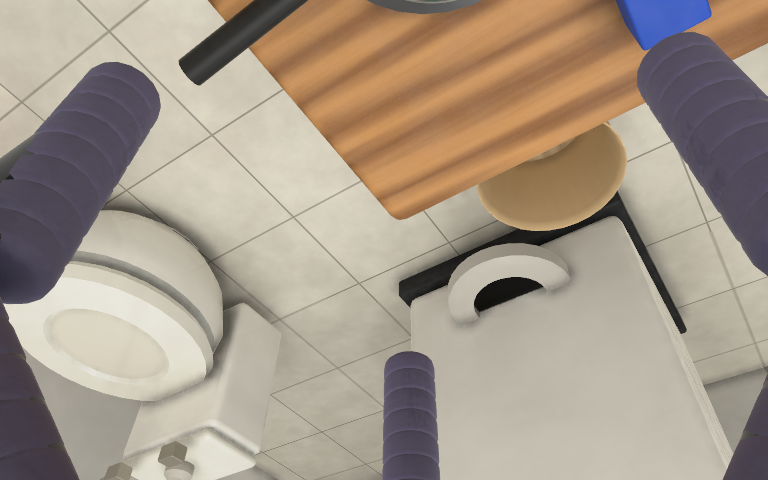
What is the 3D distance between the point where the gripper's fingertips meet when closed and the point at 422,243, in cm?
150.4

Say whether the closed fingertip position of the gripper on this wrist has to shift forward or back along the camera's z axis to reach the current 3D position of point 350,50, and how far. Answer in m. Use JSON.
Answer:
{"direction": "forward", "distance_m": 0.373}

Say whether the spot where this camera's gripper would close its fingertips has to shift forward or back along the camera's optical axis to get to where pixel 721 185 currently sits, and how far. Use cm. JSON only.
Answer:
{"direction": "back", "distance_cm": 4.9}

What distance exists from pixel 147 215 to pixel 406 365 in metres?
1.556

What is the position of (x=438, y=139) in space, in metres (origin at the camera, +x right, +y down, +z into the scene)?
(0.051, -0.094, 0.561)

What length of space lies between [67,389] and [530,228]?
1.566 meters

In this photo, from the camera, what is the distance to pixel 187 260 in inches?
59.90

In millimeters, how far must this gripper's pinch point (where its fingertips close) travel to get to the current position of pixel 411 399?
54

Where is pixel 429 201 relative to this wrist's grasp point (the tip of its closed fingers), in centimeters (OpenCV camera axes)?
(4.3, -3.1, 48.1)

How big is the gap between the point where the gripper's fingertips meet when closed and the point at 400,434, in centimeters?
5.8

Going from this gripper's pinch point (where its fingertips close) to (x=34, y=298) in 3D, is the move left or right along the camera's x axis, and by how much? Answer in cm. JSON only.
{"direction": "left", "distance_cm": 5.0}

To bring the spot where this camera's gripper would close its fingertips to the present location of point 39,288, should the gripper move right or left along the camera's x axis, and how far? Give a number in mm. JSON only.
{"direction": "left", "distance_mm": 49}

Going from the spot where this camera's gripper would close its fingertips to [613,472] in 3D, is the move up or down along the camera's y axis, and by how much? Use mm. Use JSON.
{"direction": "down", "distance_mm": 422}

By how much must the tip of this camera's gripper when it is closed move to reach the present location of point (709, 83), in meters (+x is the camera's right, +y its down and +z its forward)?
(0.045, -0.015, -0.040)

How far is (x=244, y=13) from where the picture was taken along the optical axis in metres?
0.396

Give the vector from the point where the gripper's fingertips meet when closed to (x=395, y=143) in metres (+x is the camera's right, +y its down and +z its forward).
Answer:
(0.007, -0.082, 0.435)

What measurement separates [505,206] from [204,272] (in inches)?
31.49

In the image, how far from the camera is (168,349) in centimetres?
146.2

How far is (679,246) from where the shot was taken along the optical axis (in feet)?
5.318

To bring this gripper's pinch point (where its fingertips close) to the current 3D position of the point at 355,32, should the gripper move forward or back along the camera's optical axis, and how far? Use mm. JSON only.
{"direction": "forward", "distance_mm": 363}
